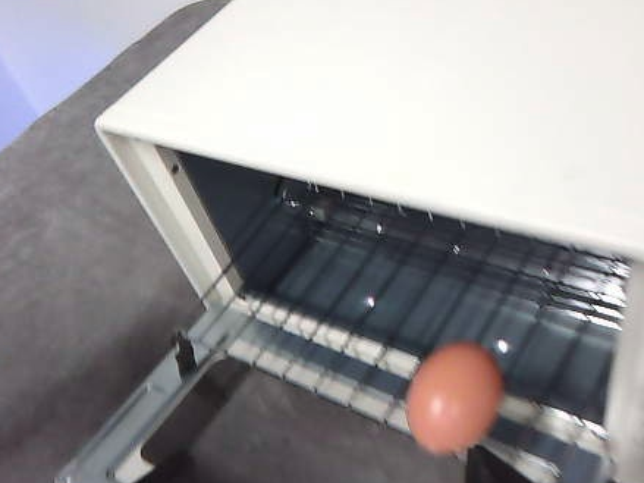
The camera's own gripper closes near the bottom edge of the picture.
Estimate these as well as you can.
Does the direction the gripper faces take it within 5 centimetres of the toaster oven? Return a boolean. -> True
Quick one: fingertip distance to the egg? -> About 22.2 centimetres
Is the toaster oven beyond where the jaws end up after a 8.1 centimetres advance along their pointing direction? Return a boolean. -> True
